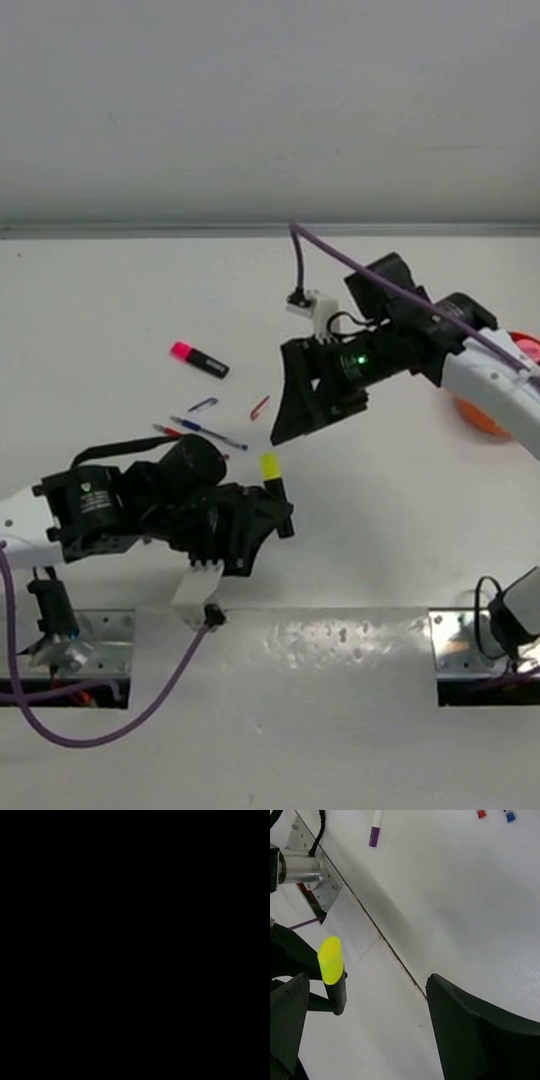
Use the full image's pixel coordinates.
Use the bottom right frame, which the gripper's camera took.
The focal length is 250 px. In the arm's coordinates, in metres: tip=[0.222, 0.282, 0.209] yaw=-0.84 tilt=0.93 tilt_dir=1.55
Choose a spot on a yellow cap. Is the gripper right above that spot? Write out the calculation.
Yellow cap: at (331, 960)
Spot straight below the gripper: (498, 922)
Gap right in the picture ≈ -0.045 m
Gap up in the picture ≈ -0.002 m
Picture right, in the arm's axes = (cos(yaw), sin(yaw)) = (cos(-0.84), sin(-0.84)) = (0.667, -0.745)
Picture up, in the arm's axes = (-sin(yaw), cos(yaw)) = (0.745, 0.667)
Move = gap right × picture right + gap up × picture up = -0.045 × (0.667, -0.745) + (-0.002) × (0.745, 0.667) = (-0.032, 0.032) m
Target = tip + move = (0.222, 0.282) + (-0.032, 0.032) = (0.190, 0.314) m
Distance to move = √((-0.032)² + 0.032²) = 0.045 m
Lined up (within 0.02 m)? 0.045 ≥ 0.02, so no
